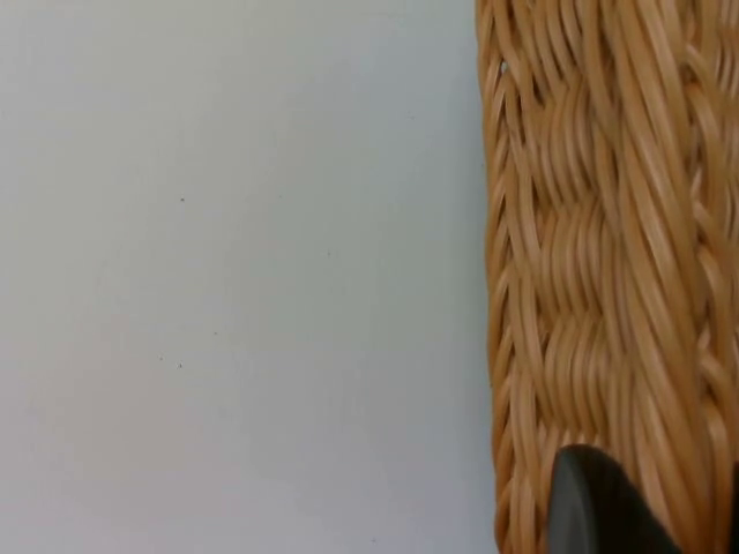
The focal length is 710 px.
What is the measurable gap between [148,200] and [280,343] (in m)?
0.07

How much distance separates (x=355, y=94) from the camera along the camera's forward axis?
31.4 cm

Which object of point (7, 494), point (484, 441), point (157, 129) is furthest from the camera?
point (484, 441)

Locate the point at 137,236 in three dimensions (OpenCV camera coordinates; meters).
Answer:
(-0.083, -0.019, 0.252)

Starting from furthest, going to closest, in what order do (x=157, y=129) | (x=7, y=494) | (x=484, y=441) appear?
1. (x=484, y=441)
2. (x=157, y=129)
3. (x=7, y=494)

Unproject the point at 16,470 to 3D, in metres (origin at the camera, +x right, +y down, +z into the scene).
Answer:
(-0.110, 0.056, 0.219)

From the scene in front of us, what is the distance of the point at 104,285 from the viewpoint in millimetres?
243

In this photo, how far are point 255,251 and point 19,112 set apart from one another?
0.301 ft

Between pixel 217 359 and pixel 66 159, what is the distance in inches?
3.39

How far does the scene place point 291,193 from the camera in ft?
0.94

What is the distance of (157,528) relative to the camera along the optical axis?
0.782ft

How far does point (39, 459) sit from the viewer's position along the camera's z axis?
0.732ft

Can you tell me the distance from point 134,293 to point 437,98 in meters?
0.17

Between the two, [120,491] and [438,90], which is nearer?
[120,491]

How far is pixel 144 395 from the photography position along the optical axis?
24.3 centimetres

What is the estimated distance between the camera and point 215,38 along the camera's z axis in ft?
0.93

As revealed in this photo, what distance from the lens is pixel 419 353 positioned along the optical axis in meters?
0.31

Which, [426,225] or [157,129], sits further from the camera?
[426,225]

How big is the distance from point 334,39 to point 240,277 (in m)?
0.12

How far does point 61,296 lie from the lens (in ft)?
0.77

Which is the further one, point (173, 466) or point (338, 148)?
point (338, 148)

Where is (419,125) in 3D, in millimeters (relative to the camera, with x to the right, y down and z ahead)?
(21, -77, 331)

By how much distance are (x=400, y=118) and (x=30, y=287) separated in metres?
0.17
